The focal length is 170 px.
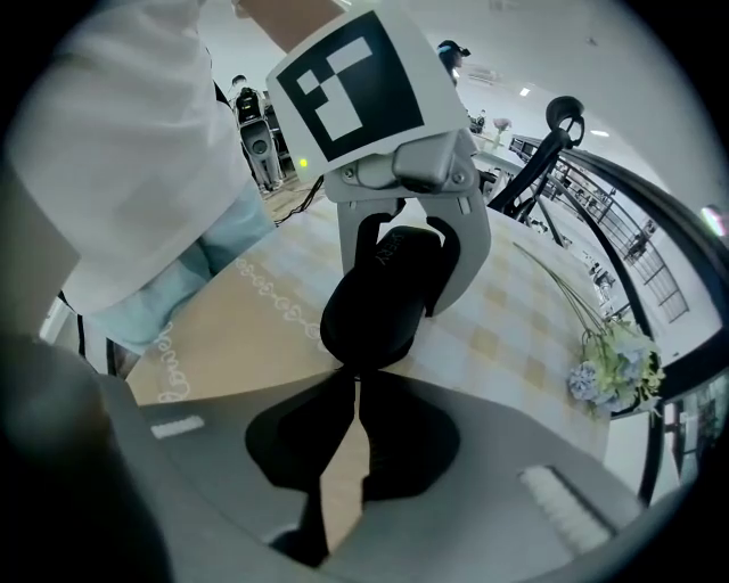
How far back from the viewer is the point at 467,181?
0.073 metres

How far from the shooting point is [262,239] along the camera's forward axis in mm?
236

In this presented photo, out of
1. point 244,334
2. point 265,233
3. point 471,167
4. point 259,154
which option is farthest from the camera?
point 259,154

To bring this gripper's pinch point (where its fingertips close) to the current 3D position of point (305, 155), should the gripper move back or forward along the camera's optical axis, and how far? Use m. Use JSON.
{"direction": "back", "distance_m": 0.033}

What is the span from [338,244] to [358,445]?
0.220 m

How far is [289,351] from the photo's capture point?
143 mm

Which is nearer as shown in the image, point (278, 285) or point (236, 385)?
point (236, 385)

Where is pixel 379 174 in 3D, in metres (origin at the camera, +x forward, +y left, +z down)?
(0.086, -0.010, -0.063)

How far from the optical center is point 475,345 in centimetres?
14.6

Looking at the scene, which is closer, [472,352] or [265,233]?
[472,352]

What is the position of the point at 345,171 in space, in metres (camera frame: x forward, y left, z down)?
(0.093, 0.010, -0.071)

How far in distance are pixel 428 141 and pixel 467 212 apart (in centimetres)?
5.0

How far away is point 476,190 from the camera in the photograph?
0.078m

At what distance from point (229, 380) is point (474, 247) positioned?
0.737ft

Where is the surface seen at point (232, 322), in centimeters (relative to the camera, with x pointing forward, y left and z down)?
(15.6, 13.9, 3.9)

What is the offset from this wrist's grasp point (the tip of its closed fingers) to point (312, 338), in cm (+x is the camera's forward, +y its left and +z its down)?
(4.5, 3.9, -0.5)

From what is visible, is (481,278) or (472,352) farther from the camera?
(481,278)

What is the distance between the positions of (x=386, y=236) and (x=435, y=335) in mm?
104

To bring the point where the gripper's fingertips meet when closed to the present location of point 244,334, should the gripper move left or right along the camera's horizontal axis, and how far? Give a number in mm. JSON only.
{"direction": "left", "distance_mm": 112}

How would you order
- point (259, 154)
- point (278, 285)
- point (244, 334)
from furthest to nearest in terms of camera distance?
point (259, 154) > point (278, 285) > point (244, 334)

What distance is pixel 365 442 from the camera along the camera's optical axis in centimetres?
10.2

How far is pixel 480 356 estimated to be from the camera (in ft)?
0.455

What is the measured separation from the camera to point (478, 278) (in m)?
0.197

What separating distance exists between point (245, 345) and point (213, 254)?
0.595 ft

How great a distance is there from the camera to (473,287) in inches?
7.40

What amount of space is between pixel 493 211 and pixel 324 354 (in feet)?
1.429

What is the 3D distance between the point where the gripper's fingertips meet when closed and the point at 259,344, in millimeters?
99
